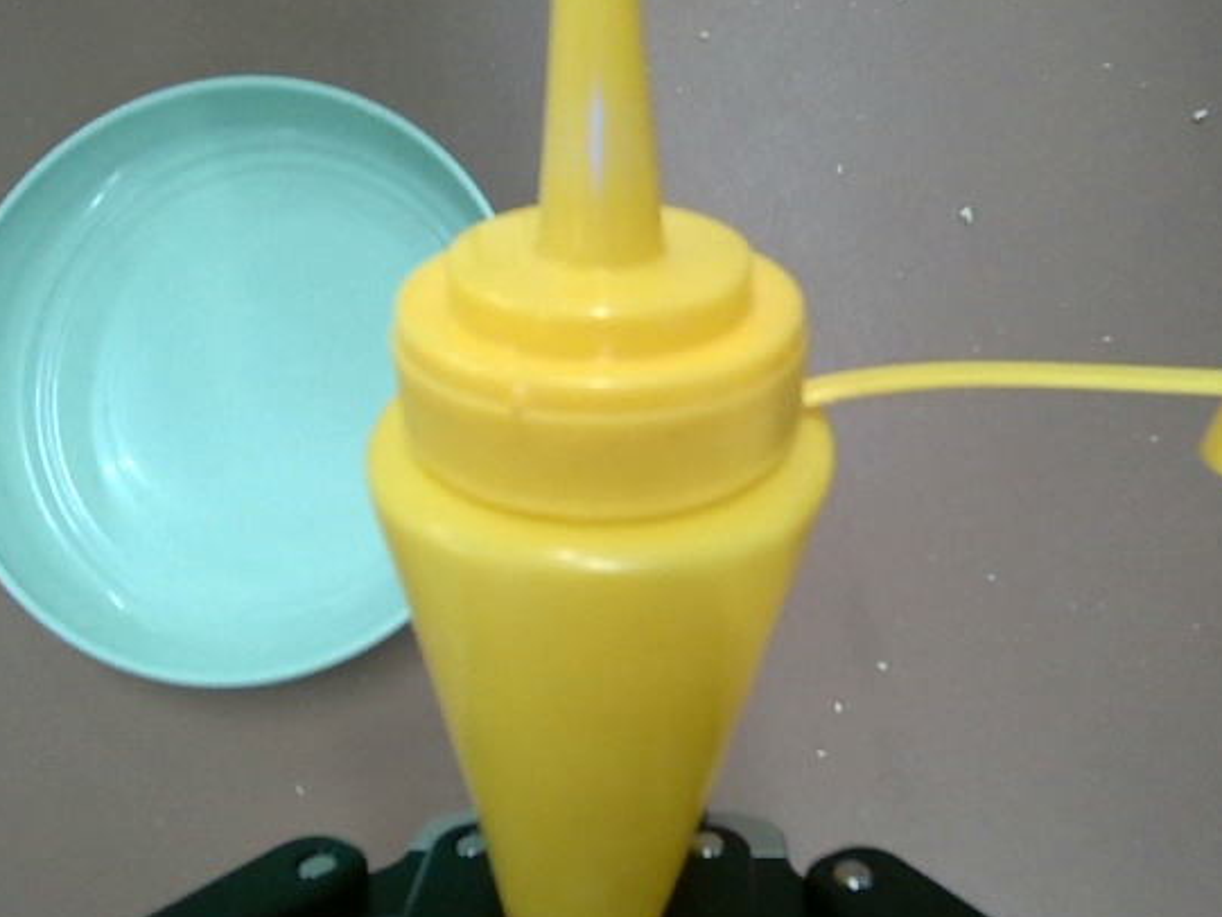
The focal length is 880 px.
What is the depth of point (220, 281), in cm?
30.6
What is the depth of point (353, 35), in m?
0.317
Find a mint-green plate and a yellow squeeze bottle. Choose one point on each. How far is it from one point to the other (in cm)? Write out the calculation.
Mint-green plate: at (175, 292), depth ≈ 30.7 cm
Yellow squeeze bottle: at (601, 443), depth ≈ 6.3 cm
Gap across the image ≈ 18.3 cm
Depth gap = 30.7 − 6.3 = 24.4 cm
Distance = √(gap across the image² + depth gap²) = √(18.3² + 24.4²) = 30.5 cm
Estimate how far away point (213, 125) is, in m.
0.297
